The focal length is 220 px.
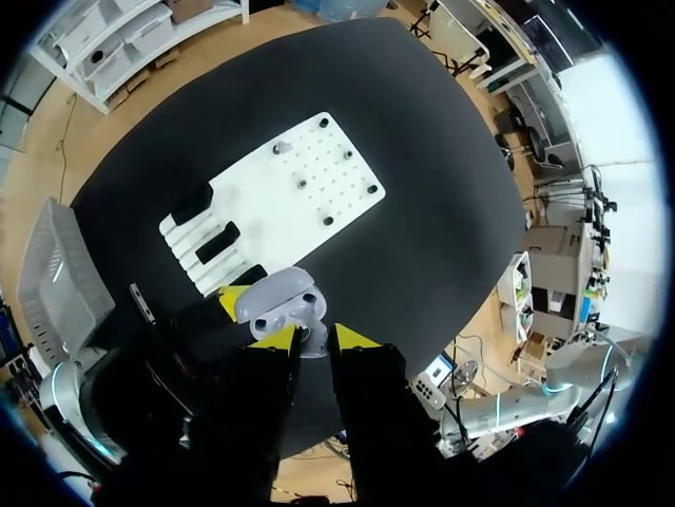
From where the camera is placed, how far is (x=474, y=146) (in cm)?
36.8

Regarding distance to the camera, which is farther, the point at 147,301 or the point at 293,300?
the point at 147,301

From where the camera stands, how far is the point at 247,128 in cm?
27.7

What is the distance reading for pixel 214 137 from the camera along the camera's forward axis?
26.8cm

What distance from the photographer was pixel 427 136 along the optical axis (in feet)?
1.113

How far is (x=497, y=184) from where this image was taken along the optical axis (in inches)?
15.26

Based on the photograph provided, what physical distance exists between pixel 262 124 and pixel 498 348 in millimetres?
2253

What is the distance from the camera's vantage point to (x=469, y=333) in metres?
1.262

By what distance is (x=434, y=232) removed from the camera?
1.140ft

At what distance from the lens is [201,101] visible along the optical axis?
0.845ft

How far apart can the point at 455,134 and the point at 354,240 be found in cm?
31.4

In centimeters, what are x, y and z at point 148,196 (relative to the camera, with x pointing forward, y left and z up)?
(24.9, 26.0, 7.3)

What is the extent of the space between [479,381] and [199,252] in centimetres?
228.4

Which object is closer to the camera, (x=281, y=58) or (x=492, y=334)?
(x=281, y=58)

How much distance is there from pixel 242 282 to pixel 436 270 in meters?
0.310

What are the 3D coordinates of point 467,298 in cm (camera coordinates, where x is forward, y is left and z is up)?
(37.6, -29.2, -10.6)

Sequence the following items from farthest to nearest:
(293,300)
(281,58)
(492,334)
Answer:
(492,334) → (281,58) → (293,300)

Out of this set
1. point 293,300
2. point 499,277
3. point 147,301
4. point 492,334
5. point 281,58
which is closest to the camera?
point 293,300

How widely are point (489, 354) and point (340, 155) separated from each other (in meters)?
2.052

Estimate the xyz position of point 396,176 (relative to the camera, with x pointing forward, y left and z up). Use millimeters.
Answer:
(327, -114, 109)

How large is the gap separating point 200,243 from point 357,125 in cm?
28.8

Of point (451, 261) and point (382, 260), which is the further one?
point (451, 261)

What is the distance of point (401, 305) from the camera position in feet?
1.118
